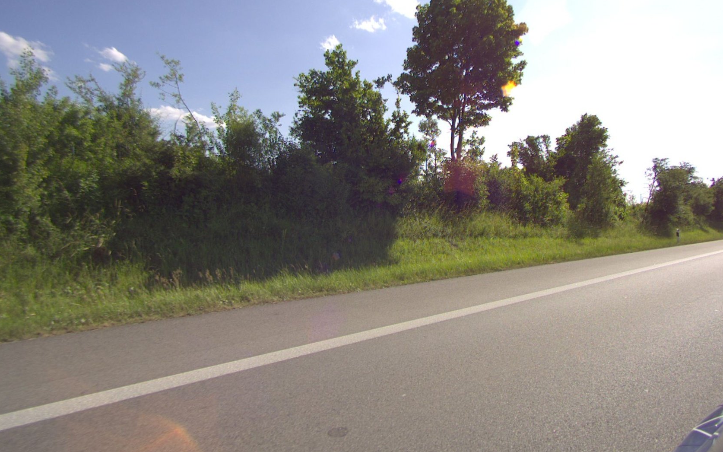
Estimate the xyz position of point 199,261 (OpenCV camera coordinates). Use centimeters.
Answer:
(-374, 78, 992)

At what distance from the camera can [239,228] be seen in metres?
11.6

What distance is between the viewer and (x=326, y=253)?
40.0 ft

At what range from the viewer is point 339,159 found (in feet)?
50.5

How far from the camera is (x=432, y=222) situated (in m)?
16.8

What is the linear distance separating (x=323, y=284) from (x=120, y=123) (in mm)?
8594

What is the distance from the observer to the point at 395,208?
16447 millimetres

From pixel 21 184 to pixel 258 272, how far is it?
502 centimetres

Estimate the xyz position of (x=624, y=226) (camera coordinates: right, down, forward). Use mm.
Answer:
(19366, 26, 31487)

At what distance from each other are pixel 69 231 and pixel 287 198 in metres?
5.73

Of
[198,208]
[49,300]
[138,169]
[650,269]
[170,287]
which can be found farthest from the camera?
[650,269]

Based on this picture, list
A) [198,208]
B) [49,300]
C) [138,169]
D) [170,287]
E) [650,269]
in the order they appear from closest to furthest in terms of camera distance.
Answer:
1. [49,300]
2. [170,287]
3. [138,169]
4. [198,208]
5. [650,269]

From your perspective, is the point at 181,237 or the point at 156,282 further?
the point at 181,237

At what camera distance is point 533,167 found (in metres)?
31.9

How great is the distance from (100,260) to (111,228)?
1065 millimetres

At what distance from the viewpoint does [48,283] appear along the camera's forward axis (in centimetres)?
792

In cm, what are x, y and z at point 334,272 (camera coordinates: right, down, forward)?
(-64, 109, 1038)

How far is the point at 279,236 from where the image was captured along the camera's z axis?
1201 centimetres

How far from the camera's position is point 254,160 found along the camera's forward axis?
12.6m

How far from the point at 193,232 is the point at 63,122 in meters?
3.71

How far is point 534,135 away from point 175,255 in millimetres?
29265

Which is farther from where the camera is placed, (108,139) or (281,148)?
(281,148)

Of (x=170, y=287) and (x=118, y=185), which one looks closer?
(x=170, y=287)
